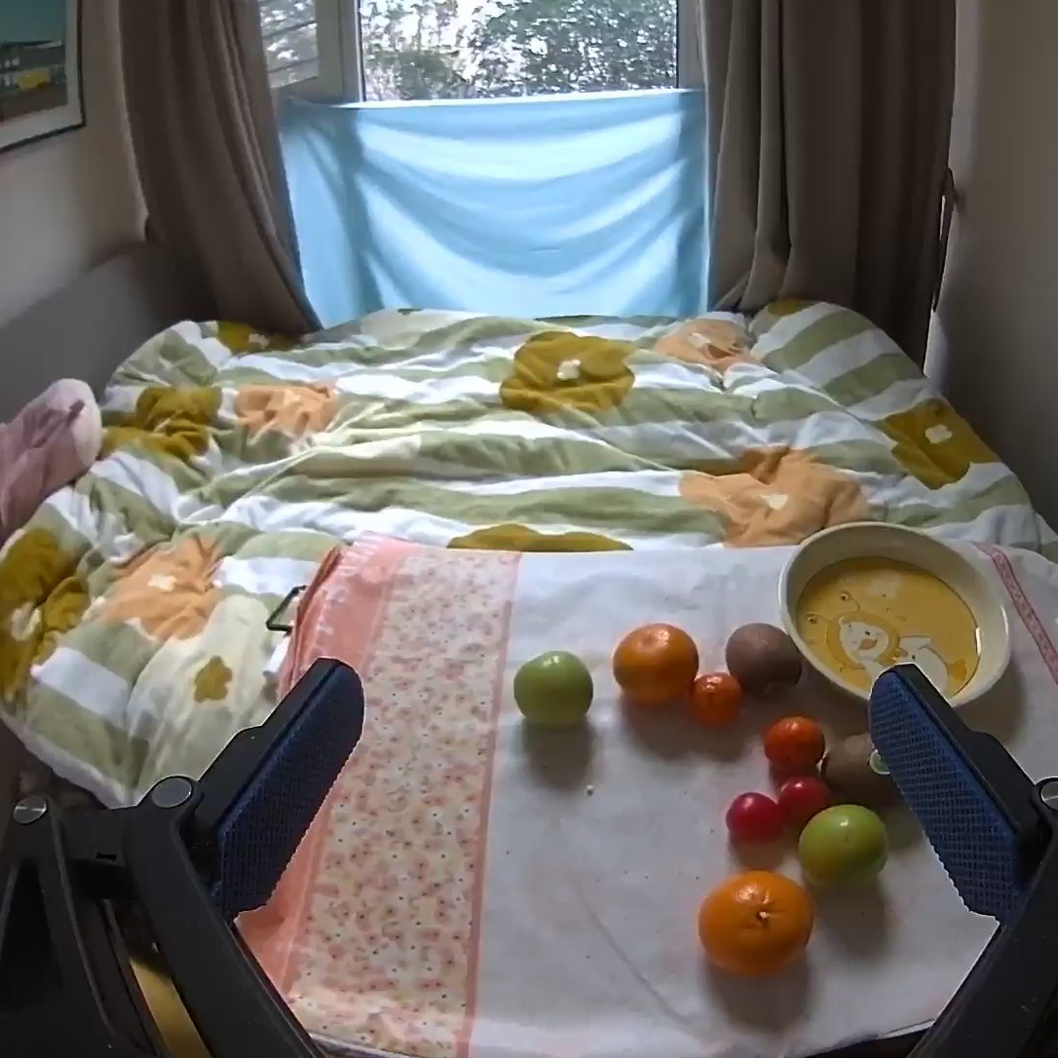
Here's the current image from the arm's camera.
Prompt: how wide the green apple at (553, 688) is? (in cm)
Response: 5.1 cm

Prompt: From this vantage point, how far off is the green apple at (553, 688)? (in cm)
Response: 36.7 cm

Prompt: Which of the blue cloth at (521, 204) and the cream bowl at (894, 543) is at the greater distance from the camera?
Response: the blue cloth

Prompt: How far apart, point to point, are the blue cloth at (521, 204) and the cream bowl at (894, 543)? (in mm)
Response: 1350 mm

